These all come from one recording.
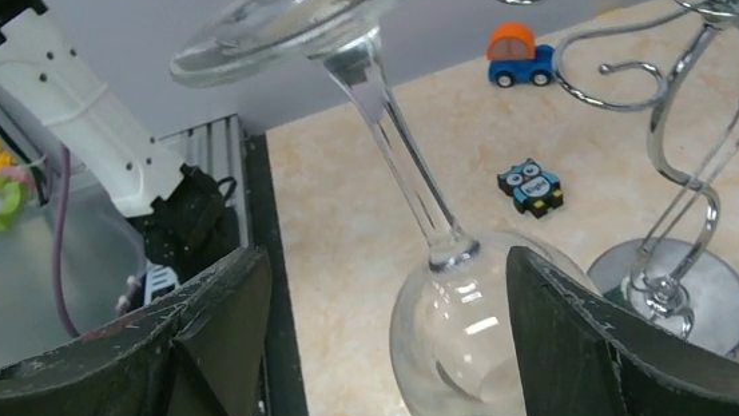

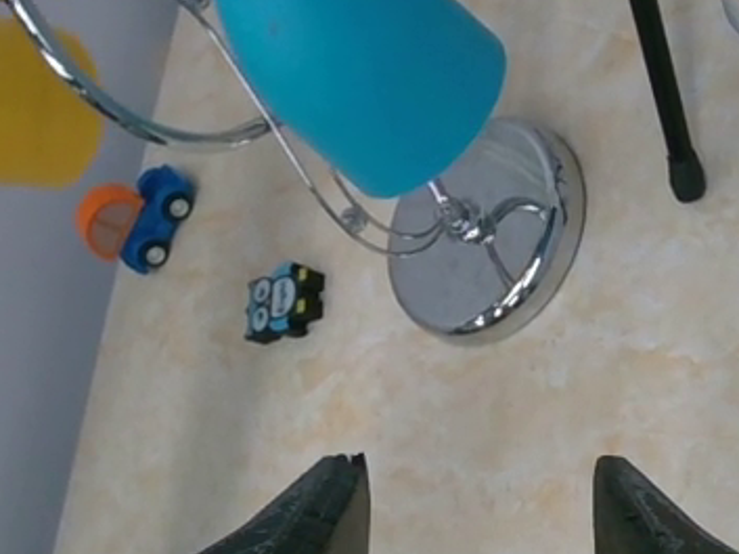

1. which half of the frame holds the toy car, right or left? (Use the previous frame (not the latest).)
right
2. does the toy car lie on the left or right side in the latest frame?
left
